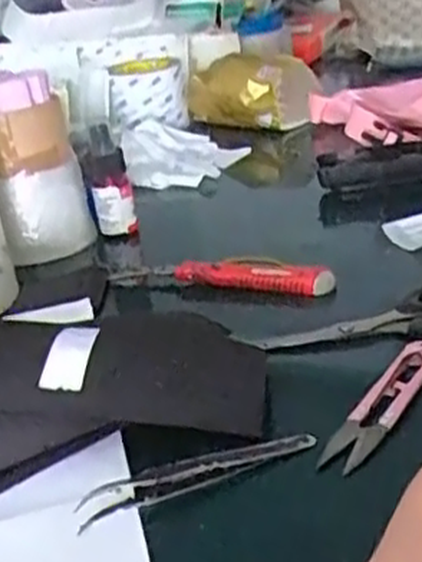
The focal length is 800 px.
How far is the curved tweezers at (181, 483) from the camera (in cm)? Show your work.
Opposite edges: (78, 527), (316, 439)
Physical size across the line of sight ~ 11.5 cm
Size in pixels = sqrt((316 - 78)**2 + (527 - 439)**2) = 254 px
Depth = focal length * physical size / size in pixels = 800 * 11.5 / 254 = 36.2 cm
